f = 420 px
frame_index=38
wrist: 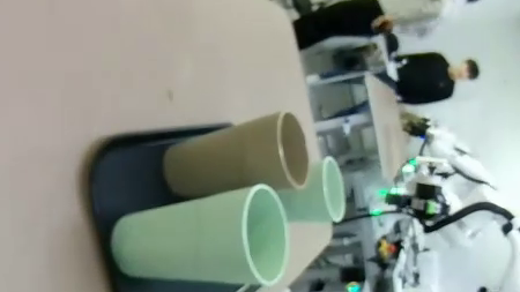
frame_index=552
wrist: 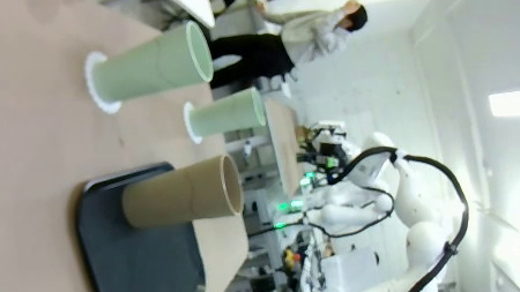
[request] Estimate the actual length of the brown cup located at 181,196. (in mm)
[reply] Around 172 mm
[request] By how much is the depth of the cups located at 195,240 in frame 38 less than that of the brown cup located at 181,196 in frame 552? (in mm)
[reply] 204 mm
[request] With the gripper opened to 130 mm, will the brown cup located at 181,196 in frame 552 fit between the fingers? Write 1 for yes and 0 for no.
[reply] 1
